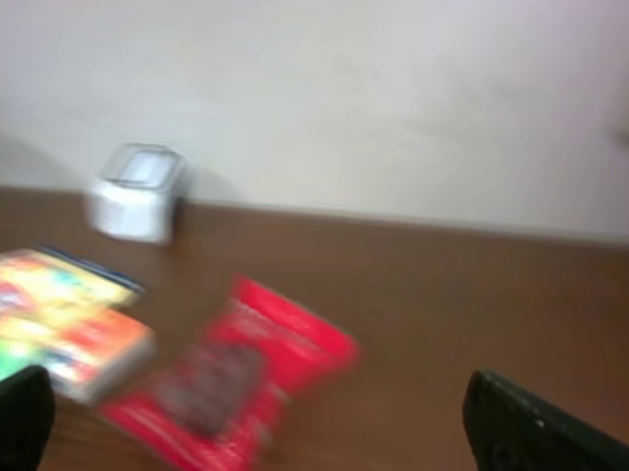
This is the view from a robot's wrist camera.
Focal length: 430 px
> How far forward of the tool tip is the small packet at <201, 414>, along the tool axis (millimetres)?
143 mm
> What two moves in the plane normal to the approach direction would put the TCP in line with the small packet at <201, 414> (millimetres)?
left by 40 mm and down by 164 mm
